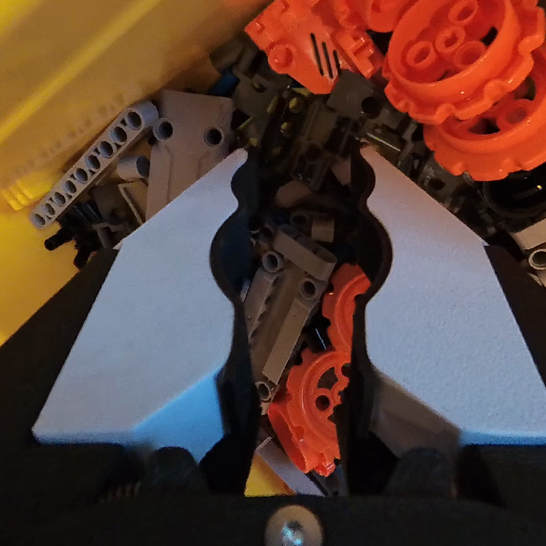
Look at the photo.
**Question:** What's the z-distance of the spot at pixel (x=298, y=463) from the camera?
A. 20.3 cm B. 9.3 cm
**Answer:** A

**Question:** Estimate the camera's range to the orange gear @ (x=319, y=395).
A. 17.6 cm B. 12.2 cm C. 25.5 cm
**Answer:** A

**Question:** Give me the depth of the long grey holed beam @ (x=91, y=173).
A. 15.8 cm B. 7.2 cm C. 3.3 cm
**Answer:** A

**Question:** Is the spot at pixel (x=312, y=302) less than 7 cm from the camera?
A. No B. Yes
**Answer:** A

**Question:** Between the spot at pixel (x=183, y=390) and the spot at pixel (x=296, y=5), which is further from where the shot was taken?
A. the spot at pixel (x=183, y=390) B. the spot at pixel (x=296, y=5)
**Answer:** B

